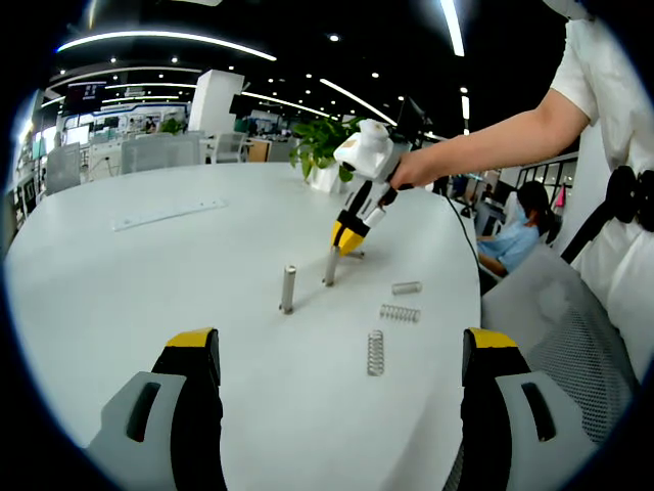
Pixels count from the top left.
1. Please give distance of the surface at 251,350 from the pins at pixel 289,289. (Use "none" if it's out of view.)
I'd say 74 mm.
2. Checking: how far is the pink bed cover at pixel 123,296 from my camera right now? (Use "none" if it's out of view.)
none
